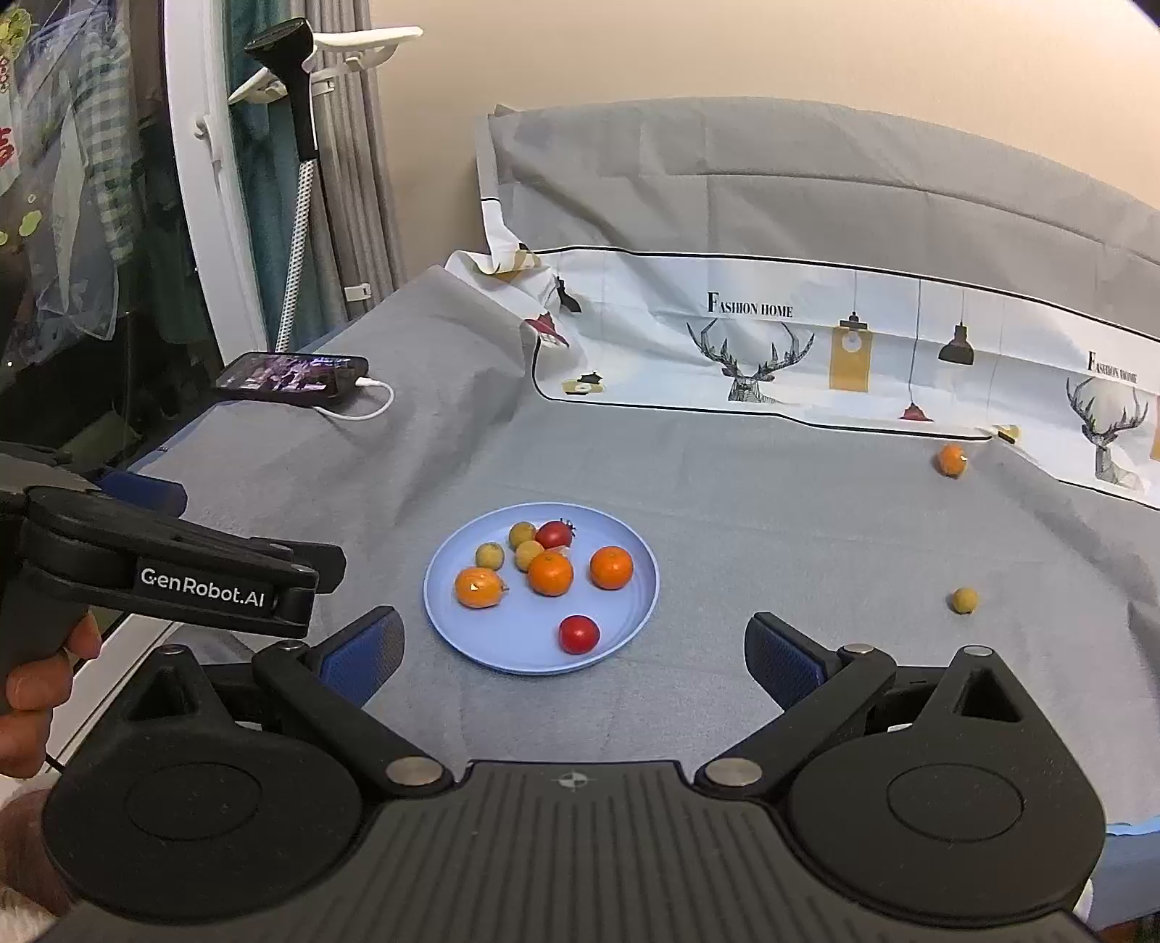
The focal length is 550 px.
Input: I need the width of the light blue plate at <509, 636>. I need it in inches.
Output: 7.9 in
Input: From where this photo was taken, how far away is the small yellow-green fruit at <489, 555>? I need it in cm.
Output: 48.6 cm
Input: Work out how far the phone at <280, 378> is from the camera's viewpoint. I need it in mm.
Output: 465 mm
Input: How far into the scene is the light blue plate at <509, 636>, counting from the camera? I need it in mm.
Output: 432 mm
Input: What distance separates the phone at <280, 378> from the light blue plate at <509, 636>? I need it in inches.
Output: 12.9 in
